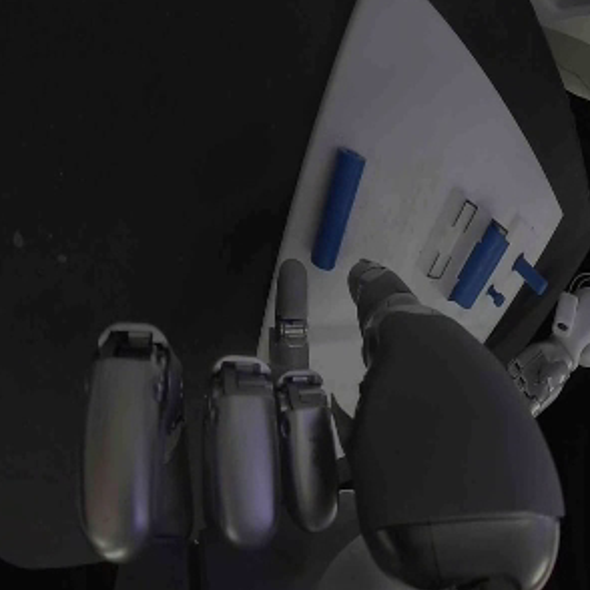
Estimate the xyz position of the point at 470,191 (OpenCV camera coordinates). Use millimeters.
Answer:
(132, -68, 176)

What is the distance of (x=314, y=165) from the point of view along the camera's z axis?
12.9 centimetres

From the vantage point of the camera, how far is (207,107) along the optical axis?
0.335 ft

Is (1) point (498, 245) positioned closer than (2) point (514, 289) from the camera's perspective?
Yes

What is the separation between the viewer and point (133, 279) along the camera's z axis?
12.5 cm

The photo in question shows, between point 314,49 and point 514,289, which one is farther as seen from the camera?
point 514,289

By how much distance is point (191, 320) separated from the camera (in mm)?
150

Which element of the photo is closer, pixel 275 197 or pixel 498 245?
pixel 275 197

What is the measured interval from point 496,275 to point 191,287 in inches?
11.68

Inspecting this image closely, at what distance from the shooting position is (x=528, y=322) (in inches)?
16.85

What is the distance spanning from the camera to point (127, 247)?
4.61 inches

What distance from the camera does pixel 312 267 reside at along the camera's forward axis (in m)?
0.16

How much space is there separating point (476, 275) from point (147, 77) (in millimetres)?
232

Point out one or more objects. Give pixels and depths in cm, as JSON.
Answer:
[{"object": "blue bar", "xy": [342, 209], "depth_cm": 12.9}]

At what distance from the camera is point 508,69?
131 mm

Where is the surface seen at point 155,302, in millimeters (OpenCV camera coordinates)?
(-74, 1, 136)

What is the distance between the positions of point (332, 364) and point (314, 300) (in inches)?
1.90
